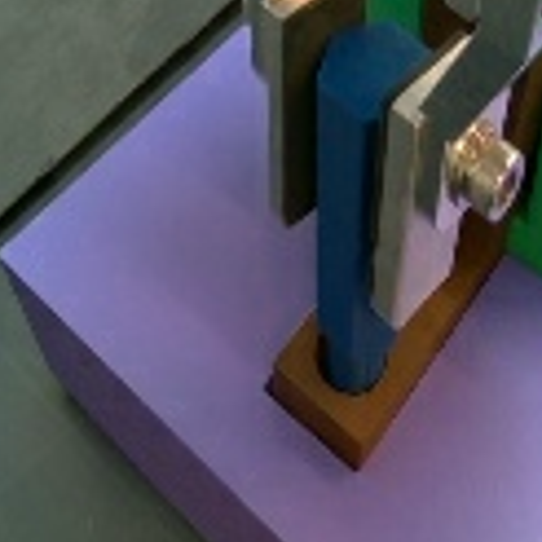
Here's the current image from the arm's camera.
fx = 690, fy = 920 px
Input: For this image, is the camera closer to the spot at x=196, y=301 or not, when compared with the spot at x=103, y=174? Return JSON.
Output: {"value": true}
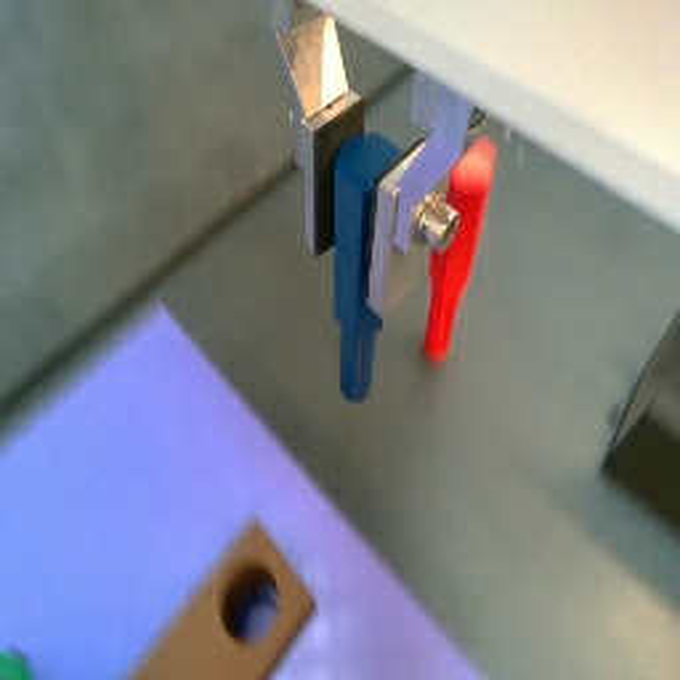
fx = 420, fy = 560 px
Input: For this image, is the camera closer to the spot at x=237, y=521 or not, when compared with the spot at x=88, y=415? Return JSON.
Output: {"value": true}
